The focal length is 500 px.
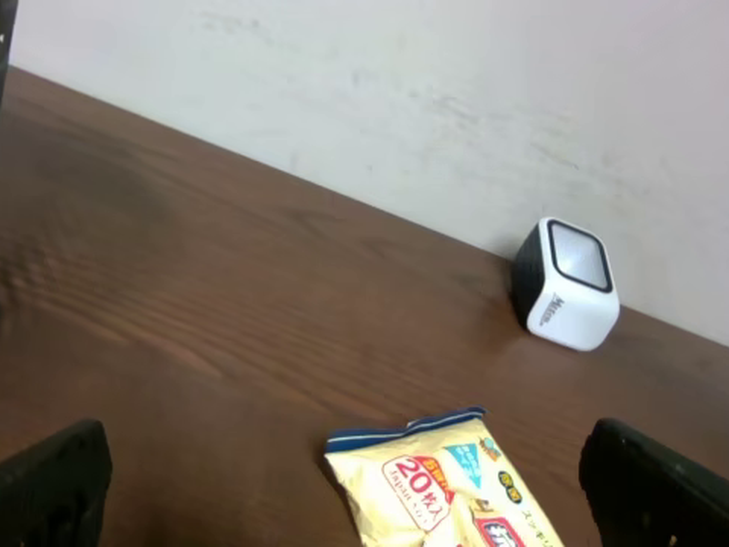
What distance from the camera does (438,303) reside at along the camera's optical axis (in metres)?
0.490

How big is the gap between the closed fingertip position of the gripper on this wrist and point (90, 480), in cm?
4.5

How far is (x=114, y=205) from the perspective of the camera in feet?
1.337

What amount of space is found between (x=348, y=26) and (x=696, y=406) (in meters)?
0.541

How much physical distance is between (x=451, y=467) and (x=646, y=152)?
0.480 metres

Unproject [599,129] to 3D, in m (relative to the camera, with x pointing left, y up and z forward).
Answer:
(-0.264, 0.162, 0.569)

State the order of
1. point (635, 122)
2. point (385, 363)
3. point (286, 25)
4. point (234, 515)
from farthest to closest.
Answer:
point (635, 122) → point (286, 25) → point (385, 363) → point (234, 515)

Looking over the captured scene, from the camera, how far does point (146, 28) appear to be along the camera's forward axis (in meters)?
0.525

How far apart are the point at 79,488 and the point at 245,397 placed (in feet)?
0.742

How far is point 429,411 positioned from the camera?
14.30 inches

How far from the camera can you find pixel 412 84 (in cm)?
54.9

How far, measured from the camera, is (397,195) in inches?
24.15

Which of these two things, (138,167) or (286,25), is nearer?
(138,167)

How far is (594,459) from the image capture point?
9.0 centimetres

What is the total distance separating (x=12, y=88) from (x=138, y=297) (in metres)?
0.340

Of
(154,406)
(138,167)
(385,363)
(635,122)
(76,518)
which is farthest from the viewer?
(635,122)

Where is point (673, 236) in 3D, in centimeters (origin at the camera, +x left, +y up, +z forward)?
(-38.3, 4.6, 63.0)

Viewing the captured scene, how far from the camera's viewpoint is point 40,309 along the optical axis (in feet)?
0.963

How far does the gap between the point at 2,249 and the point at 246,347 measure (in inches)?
6.99

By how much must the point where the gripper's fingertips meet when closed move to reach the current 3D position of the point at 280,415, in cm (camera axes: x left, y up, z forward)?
(4.7, -5.5, 21.0)

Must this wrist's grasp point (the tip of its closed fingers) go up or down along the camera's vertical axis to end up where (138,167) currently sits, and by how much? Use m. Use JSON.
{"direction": "up", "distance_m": 0.138}

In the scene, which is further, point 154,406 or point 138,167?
point 138,167

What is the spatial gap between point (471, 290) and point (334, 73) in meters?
0.282

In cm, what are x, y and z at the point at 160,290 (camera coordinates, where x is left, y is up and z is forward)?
(14.9, -1.3, 35.0)

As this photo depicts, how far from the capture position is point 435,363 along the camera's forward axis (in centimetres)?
41.1

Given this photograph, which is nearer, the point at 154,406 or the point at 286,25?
the point at 154,406

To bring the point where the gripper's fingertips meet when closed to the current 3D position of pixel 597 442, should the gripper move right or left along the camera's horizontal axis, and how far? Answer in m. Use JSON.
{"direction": "right", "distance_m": 0.048}
